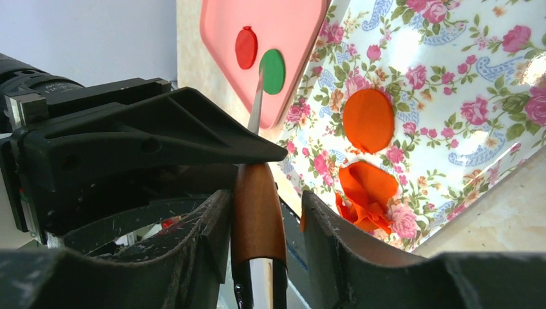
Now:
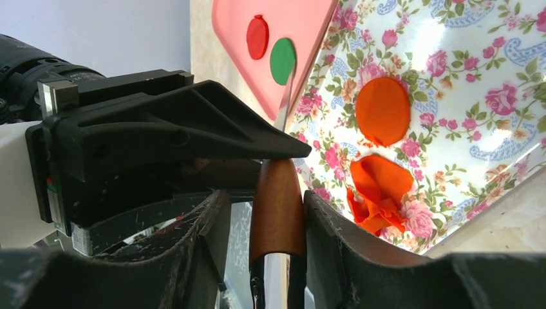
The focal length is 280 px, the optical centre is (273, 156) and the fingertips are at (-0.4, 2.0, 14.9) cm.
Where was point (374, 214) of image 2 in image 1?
[362, 218]
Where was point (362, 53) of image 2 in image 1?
[349, 66]
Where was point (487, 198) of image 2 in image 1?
[464, 200]
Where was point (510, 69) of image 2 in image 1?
[481, 84]
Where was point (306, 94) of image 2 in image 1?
[295, 103]
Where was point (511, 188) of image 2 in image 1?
[485, 191]
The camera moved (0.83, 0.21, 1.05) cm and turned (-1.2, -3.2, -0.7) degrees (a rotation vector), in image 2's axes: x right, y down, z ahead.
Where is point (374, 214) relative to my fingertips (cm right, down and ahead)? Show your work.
Same point in image 1: (362, 218)
Lens distortion: small
With the camera's turn undone = (362, 218) rotated by (1.2, 3.2, 0.7) degrees = (378, 214)
Disparity in x = 378 - 374 = 4 px, too small to triangulate
Depth by eye ≈ 25.8 cm
Right of the camera = (x - centre x) · depth / focal length = (374 - 273) · 25.8 / 280 = 9.3 cm
Down from the camera = (y - centre y) · depth / focal length = (214 - 156) · 25.8 / 280 = 5.3 cm
From the fingertips = (right, down, depth) - fingertips = (9.3, 5.3, 25.8) - (-0.4, 2.0, 14.9) = (9.7, 3.3, 10.9) cm
Is that point where the fingertips would close? no
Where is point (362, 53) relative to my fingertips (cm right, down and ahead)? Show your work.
Same point in image 1: (349, 66)
Lens distortion: small
With the camera's turn undone = (349, 66) rotated by (1.2, 3.2, 0.7) degrees = (368, 59)
Disparity in x = 368 - 362 = 6 px, too small to triangulate
Depth by eye ≈ 27.4 cm
Right of the camera ≈ 8.9 cm
Down from the camera ≈ -10.1 cm
From the fingertips = (right, down, depth) - fingertips = (8.9, -10.1, 27.4) - (-0.4, 2.0, 14.9) = (9.3, -12.1, 12.5) cm
Is that point where the fingertips would close? no
